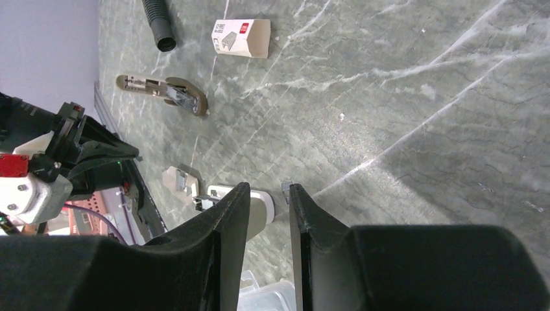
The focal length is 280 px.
Input: How far must the jaws travel forward to reach the level of the small labelled box located at 239,35?
1: 4.9 cm
2: 7.9 cm
3: 3.0 cm
4: 12.8 cm
Output: 4: 12.8 cm
Input: Determine if the small labelled box located at 239,35 is positioned left of the end effector.
1: No
2: Yes
Output: 2: Yes
